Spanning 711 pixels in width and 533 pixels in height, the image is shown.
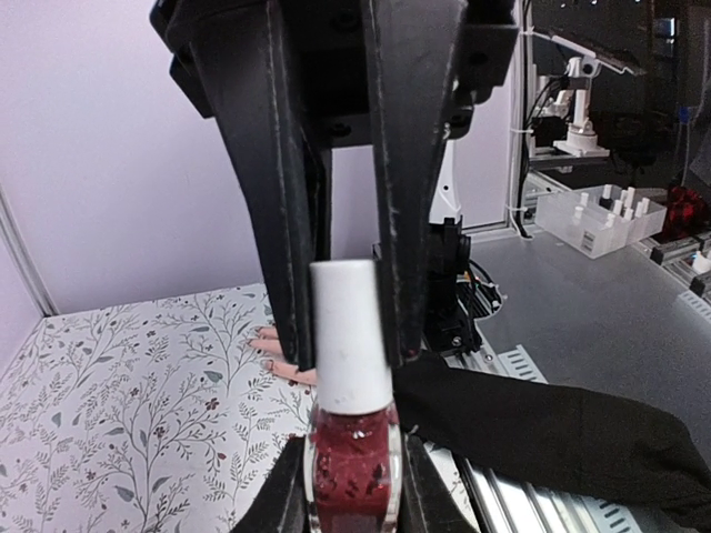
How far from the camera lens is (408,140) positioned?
66 millimetres

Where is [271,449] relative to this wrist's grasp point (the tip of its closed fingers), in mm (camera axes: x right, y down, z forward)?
(-85, 145, 266)

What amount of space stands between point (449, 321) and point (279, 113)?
0.46 meters

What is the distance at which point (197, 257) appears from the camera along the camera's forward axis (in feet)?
2.17

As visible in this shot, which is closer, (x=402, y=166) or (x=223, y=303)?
(x=402, y=166)

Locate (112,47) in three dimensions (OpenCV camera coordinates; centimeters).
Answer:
(-38.6, -34.7, 46.0)

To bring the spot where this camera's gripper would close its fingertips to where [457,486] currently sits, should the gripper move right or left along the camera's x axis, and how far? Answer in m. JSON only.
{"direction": "right", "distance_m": 0.097}

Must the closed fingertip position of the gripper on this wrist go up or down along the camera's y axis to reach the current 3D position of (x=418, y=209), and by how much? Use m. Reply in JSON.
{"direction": "up", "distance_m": 0.061}

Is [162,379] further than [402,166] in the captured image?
Yes

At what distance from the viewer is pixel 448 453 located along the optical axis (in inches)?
13.16

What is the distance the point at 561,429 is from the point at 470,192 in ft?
1.63

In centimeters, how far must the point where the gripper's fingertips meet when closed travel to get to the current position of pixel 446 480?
27.9

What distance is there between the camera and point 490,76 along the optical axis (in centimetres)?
9.9

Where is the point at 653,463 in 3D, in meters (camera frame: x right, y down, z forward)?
(0.268, 0.179, 0.229)

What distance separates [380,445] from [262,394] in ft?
1.29

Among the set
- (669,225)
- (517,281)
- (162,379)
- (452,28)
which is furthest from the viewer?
(669,225)

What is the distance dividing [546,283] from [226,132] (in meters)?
0.59

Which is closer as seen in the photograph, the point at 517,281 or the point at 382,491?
the point at 382,491

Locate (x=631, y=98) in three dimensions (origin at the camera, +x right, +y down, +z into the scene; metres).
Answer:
(2.913, -1.706, 2.950)

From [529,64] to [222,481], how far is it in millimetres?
758

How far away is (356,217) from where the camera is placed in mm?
696

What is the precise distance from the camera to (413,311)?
0.07 meters

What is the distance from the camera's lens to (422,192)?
2.68 inches

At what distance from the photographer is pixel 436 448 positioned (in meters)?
0.34

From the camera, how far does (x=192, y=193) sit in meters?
0.61

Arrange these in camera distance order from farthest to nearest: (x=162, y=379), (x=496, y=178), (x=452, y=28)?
1. (x=496, y=178)
2. (x=162, y=379)
3. (x=452, y=28)

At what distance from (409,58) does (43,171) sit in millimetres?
753
